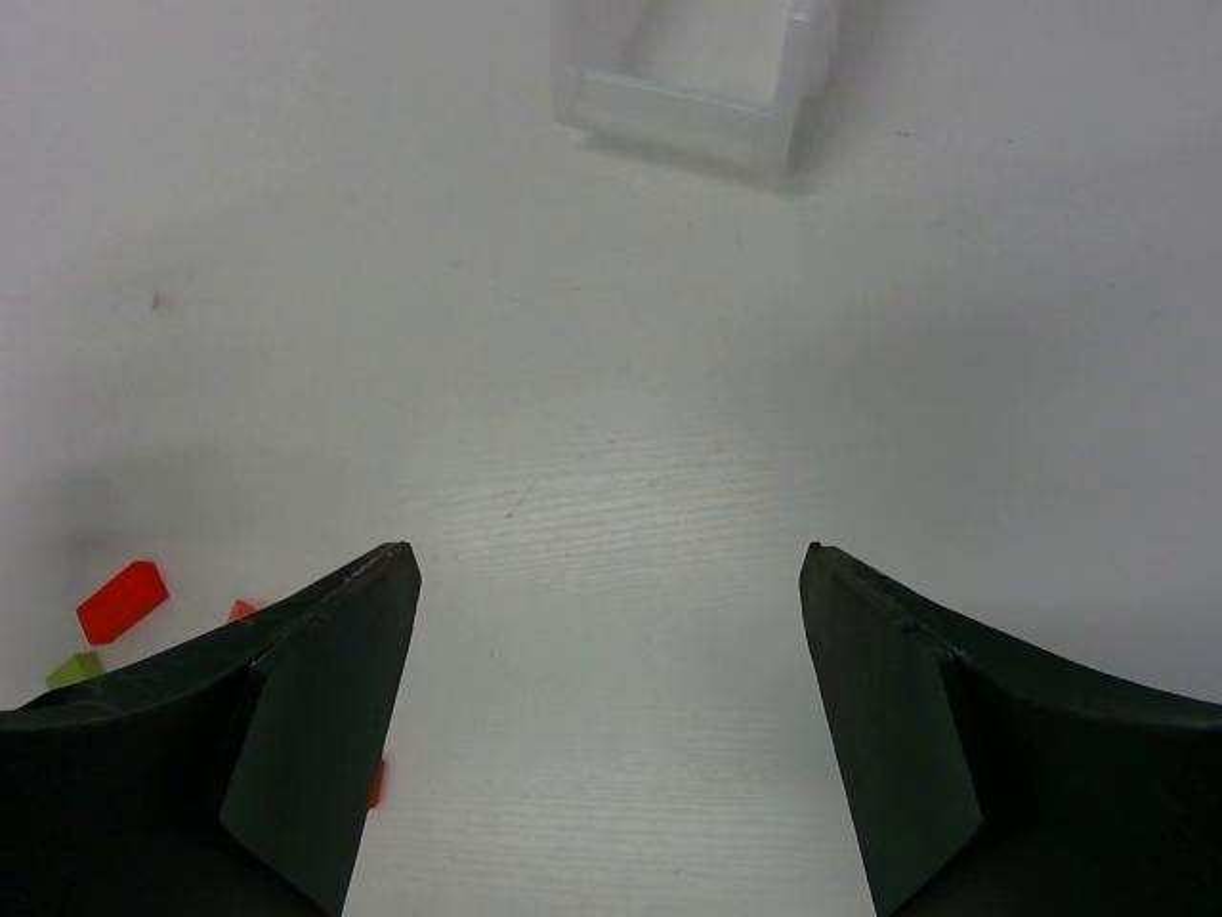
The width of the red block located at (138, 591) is 2.8 centimeters.
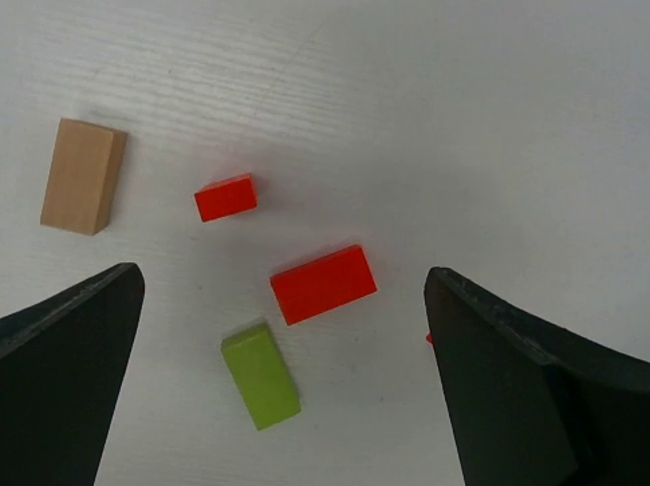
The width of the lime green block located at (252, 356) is 2.6 centimeters.
